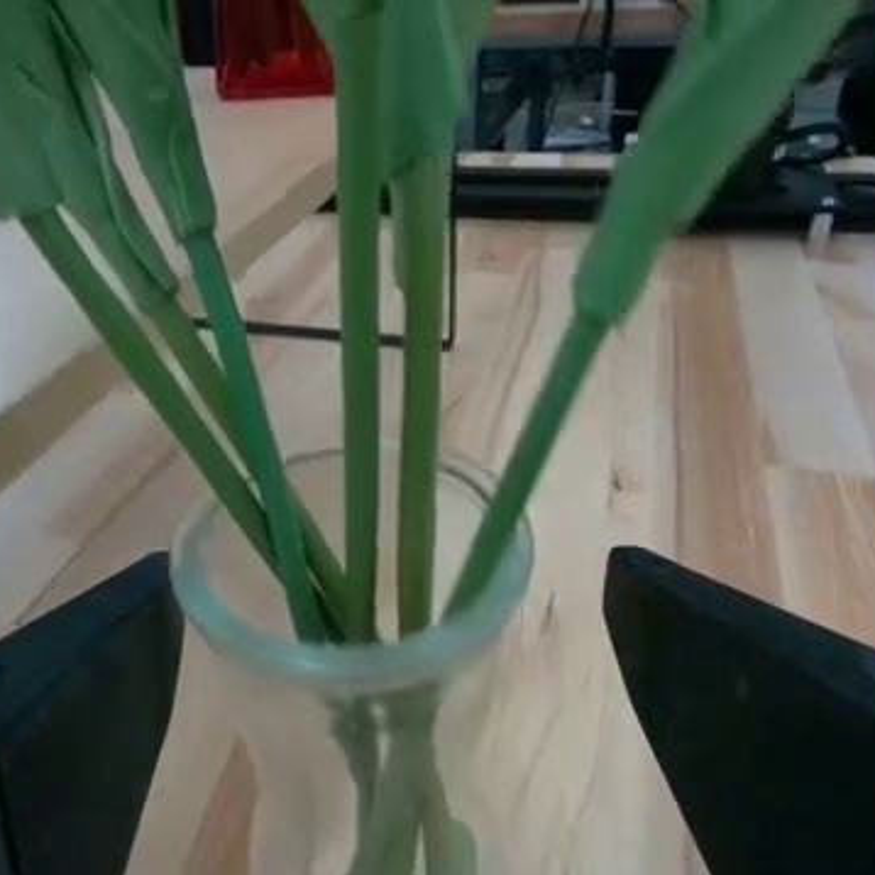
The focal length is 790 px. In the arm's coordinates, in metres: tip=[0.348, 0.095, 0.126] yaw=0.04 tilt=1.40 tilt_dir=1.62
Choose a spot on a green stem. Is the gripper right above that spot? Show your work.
Green stem: pixel (419, 184)
Going straight down, the gripper lands at: (403, 585)
Gap right in the image ≈ 0.003 m
Gap up in the image ≈ 0.000 m
Image right, in the arm's axes = (cos(yaw), sin(yaw)) = (cos(0.04), sin(0.04)) = (0.999, 0.040)
Image up, in the arm's axes = (-sin(yaw), cos(yaw)) = (-0.040, 0.999)
Move = gap right × image right + gap up × image up = 0.003 × (0.999, 0.040) + 0.000 × (-0.040, 0.999) = (0.003, 0.000) m
Target = tip + move = (0.348, 0.095) + (0.003, 0.000) = (0.351, 0.095) m
Length of the move = √(0.003² + 0.000²) = 0.003 m
Lined up (within 0.02 m)? 0.003 < 0.02, so yes
